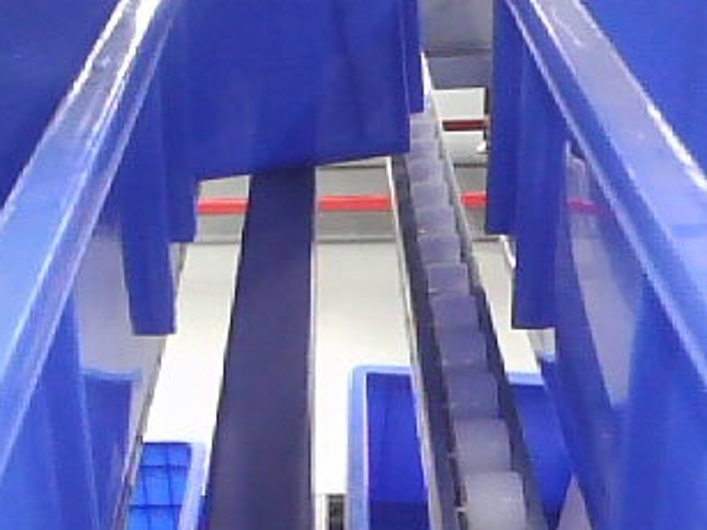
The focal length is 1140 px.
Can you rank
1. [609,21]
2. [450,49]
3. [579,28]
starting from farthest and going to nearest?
[450,49]
[609,21]
[579,28]

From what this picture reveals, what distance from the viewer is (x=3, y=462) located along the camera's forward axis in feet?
0.652

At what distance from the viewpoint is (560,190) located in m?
0.466

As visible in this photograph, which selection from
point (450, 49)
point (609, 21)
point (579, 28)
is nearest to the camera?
point (579, 28)

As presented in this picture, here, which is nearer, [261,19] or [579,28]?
[579,28]

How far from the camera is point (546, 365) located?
508 millimetres

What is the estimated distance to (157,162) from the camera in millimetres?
481

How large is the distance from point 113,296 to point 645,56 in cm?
31.5

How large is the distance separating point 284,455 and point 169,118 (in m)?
0.220

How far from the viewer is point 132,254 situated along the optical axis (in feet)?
1.516

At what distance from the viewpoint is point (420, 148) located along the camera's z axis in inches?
29.24

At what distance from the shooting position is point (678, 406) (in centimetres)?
30.1

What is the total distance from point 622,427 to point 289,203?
0.326 meters

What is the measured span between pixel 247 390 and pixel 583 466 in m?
0.134

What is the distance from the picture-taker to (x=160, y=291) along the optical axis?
47.6 centimetres

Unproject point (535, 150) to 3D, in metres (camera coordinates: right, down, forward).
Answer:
(0.078, -0.049, 0.510)

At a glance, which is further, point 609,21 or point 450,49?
point 450,49

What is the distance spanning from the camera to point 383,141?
668 mm

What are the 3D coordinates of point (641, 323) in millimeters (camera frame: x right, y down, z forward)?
(74, 16, 308)

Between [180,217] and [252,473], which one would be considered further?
[180,217]

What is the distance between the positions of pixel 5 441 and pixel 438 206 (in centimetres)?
49.9

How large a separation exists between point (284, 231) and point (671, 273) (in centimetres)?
36.1

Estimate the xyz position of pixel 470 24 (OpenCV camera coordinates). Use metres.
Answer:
(0.105, -0.219, 1.072)
